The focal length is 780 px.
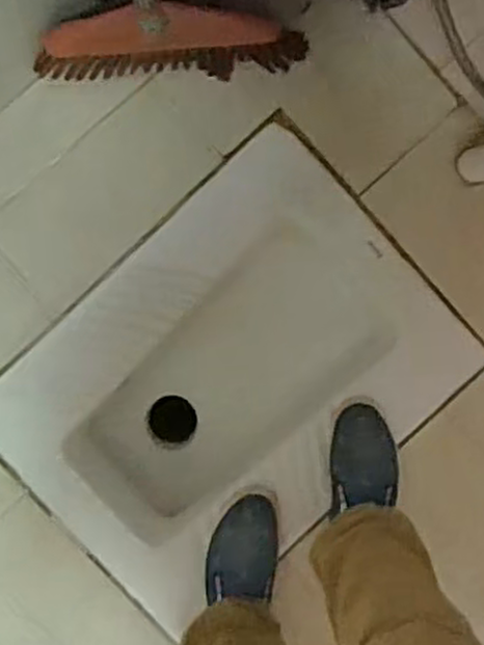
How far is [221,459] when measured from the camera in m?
1.246

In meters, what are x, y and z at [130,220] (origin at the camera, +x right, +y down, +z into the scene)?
(-0.152, -0.141, 1.073)

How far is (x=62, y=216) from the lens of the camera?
1.044 meters

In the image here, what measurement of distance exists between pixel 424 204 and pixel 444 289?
0.398 ft

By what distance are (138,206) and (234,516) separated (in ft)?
1.439

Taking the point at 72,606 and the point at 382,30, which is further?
the point at 72,606

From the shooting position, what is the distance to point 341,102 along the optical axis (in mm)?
1030

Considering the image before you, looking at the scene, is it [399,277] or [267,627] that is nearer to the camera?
[267,627]

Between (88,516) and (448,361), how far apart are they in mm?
534

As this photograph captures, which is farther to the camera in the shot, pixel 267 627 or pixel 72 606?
pixel 72 606

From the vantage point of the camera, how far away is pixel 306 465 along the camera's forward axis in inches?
42.23

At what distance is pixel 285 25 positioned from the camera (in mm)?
991

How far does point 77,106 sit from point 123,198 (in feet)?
0.447

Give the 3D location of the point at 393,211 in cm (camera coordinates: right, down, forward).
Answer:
(20.8, -15.3, 105.3)

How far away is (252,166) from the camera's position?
999 mm

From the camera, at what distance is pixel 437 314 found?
42.07 inches

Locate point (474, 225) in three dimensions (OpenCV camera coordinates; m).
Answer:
(0.320, -0.133, 1.048)

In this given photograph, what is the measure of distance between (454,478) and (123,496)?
0.464m

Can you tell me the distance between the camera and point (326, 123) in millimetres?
1043

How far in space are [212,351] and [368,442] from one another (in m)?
0.273

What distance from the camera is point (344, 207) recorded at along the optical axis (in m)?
1.037
